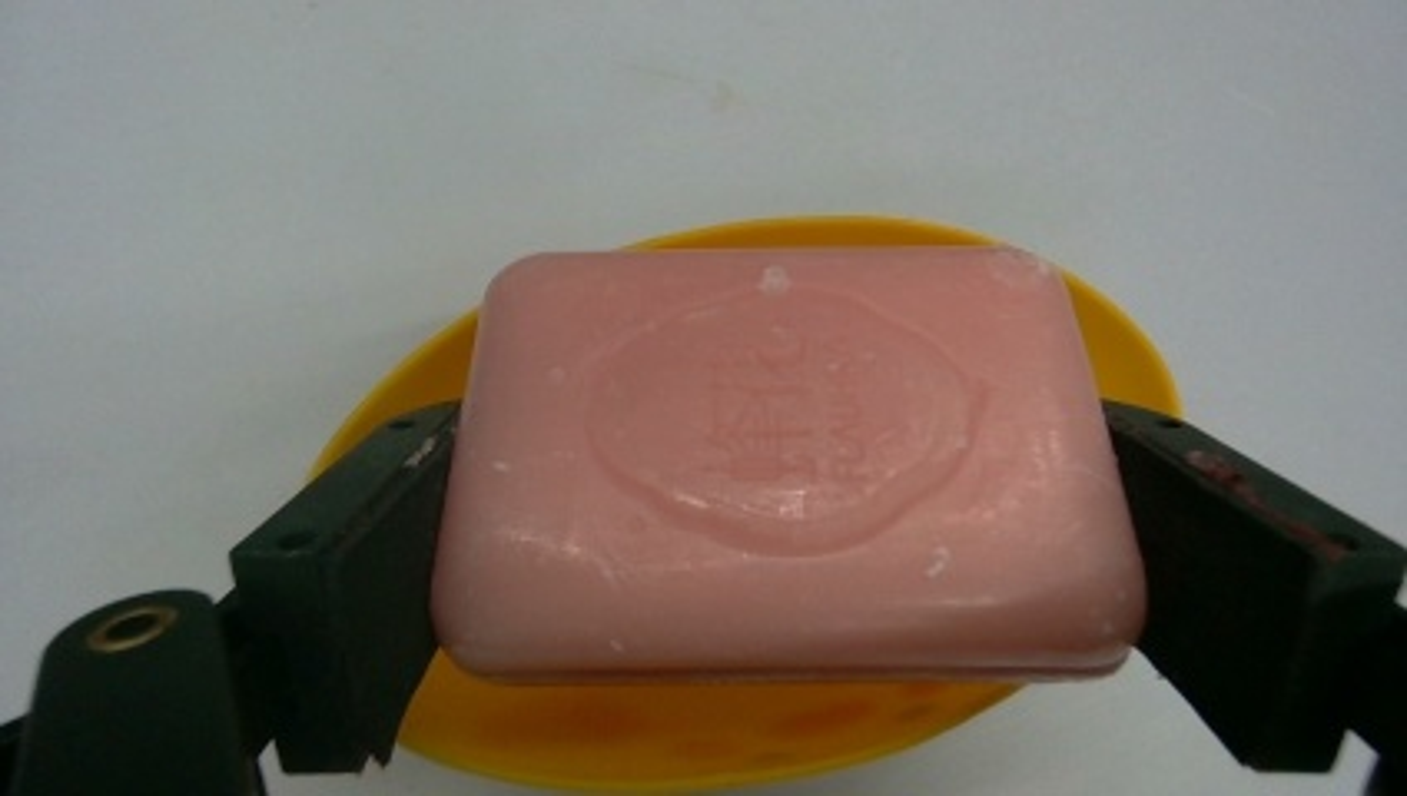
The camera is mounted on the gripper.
the pink soap bar at x=784, y=479 length: 6.9 centimeters.
true width of the pink soap bar at x=784, y=479: 4.7 centimeters.
dist the yellow dish at x=632, y=757 to the pink soap bar at x=784, y=479: 5.0 centimeters.
the pink soap bar at x=784, y=479 distance to camera: 7.2 centimeters.
